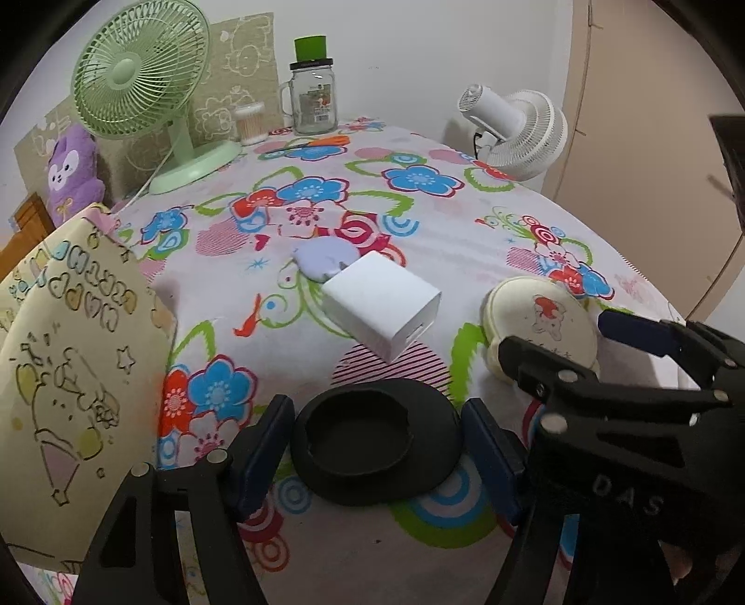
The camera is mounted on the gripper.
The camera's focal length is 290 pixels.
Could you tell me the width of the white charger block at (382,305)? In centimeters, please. 5.1 cm
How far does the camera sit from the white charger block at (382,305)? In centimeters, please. 12.9 cm
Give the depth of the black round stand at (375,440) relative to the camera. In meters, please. 0.106 m
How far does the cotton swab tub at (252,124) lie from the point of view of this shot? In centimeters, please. 37.6 cm
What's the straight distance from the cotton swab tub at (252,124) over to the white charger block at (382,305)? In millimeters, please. 477 mm
